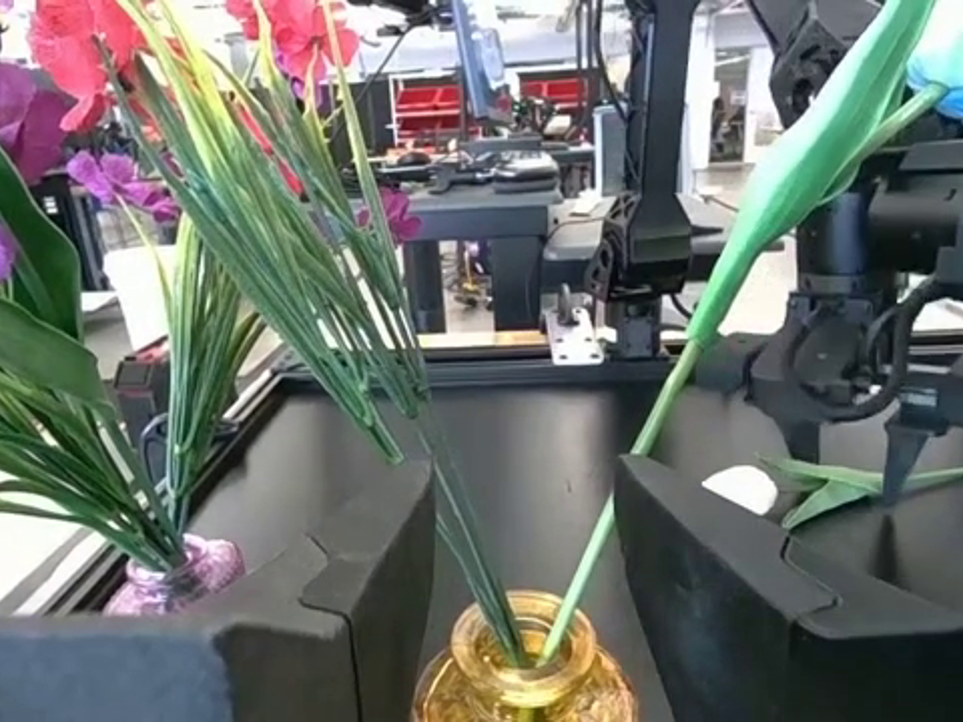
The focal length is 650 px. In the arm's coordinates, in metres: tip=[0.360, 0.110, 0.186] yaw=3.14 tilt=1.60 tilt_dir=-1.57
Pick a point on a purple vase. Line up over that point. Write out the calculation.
Purple vase: at (157, 592)
Where the gripper would land: below the picture
Offset right in the picture ≈ -0.152 m
Offset up in the picture ≈ 0.132 m
Picture right, in the arm's axes = (cos(yaw), sin(yaw)) = (cos(3.14), sin(3.14)) = (-1.000, 0.002)
Picture up, in the arm's axes = (-sin(yaw), cos(yaw)) = (-0.002, -1.000)
Move = offset right × picture right + offset up × picture up = -0.152 × (-1.000, 0.002) + 0.132 × (-0.002, -1.000) = (0.152, -0.132) m
New position = tip + move = (0.360, 0.110) + (0.152, -0.132) = (0.512, -0.022) m
Distance to move = √(0.152² + (-0.132)²) = 0.201 m
Lined up before moving (within 0.02 m)? 0.201 ≥ 0.02, so no
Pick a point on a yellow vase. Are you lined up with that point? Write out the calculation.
Yellow vase: at (474, 690)
Where the gripper would land: below the picture
Offset right in the picture ≈ -0.017 m
Offset up in the picture ≈ 0.060 m
Picture right, in the arm's axes = (cos(yaw), sin(yaw)) = (cos(3.14), sin(3.14)) = (-1.000, 0.002)
Picture up, in the arm's axes = (-sin(yaw), cos(yaw)) = (-0.002, -1.000)
Move = offset right × picture right + offset up × picture up = -0.017 × (-1.000, 0.002) + 0.060 × (-0.002, -1.000) = (0.017, -0.060) m
New position = tip + move = (0.360, 0.110) + (0.017, -0.060) = (0.377, 0.050) m
Distance to move = √(0.017² + (-0.060)²) = 0.062 m
Lined up (within 0.02 m)? 0.062 ≥ 0.02, so no
